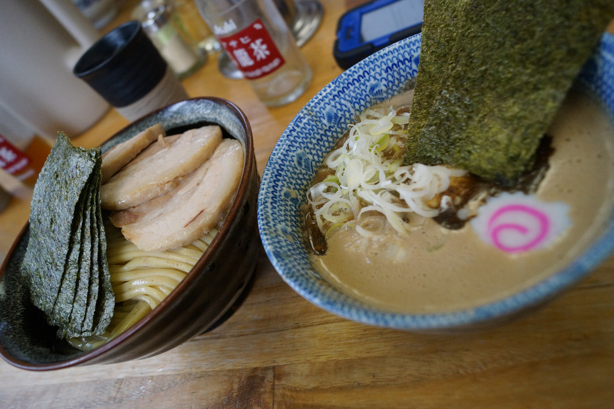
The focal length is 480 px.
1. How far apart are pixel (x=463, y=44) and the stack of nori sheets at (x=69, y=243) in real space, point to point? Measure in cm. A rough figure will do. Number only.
23
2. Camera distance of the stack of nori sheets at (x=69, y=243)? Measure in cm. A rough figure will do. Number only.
27
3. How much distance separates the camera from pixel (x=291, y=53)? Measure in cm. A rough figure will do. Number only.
39
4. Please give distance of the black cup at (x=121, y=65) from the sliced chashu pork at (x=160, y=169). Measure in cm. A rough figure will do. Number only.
13
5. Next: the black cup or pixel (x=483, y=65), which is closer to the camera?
pixel (x=483, y=65)
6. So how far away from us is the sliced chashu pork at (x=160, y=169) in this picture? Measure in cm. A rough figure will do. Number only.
30
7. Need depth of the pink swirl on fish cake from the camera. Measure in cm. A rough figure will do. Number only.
20
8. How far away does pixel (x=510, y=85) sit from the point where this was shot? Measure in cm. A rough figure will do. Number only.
21
